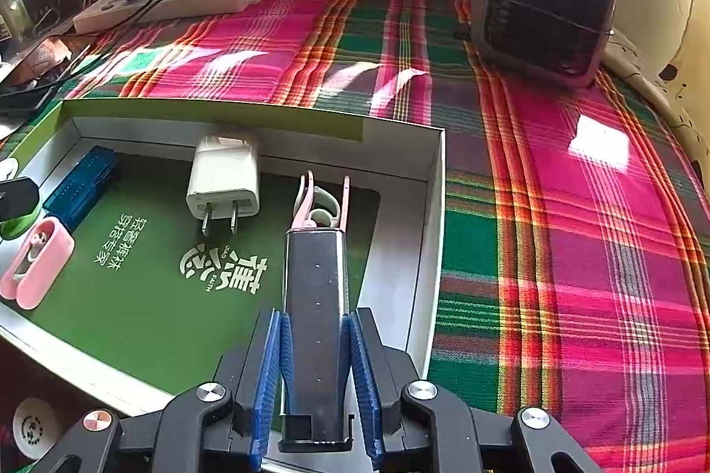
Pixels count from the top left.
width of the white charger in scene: 3.2 centimetres
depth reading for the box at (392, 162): 18.1 centimetres
